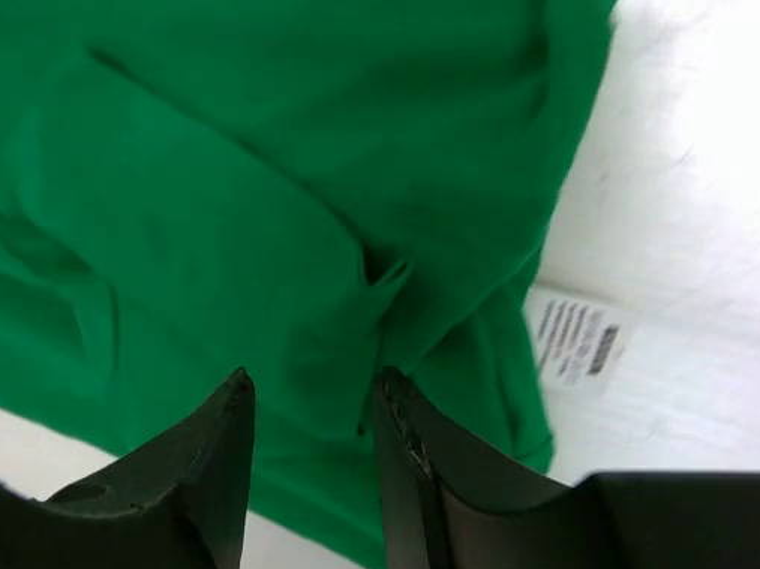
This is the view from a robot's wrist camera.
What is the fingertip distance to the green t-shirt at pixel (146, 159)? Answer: About 4.4 inches from the green t-shirt at pixel (146, 159).
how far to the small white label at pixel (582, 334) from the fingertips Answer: The fingertips are 3.5 inches from the small white label at pixel (582, 334).
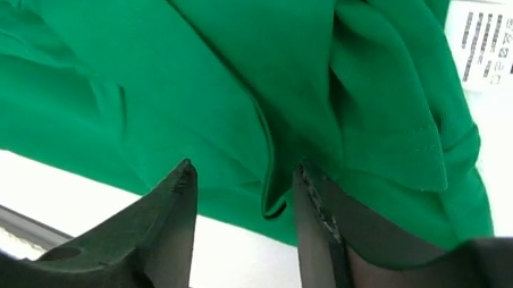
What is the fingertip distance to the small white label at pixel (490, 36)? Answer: About 4.0 inches from the small white label at pixel (490, 36).
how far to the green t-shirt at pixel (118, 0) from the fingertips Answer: The fingertips are 4.0 inches from the green t-shirt at pixel (118, 0).
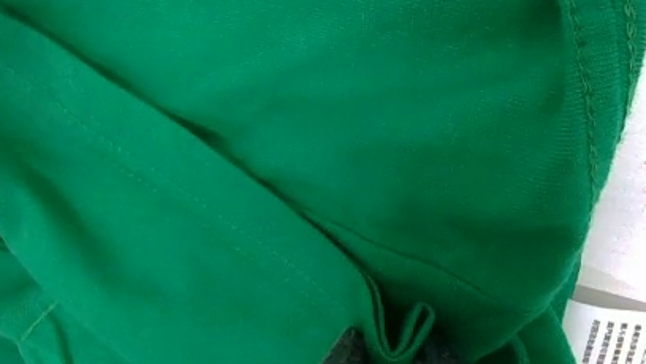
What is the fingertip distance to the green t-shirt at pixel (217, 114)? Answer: About 2.8 inches from the green t-shirt at pixel (217, 114).
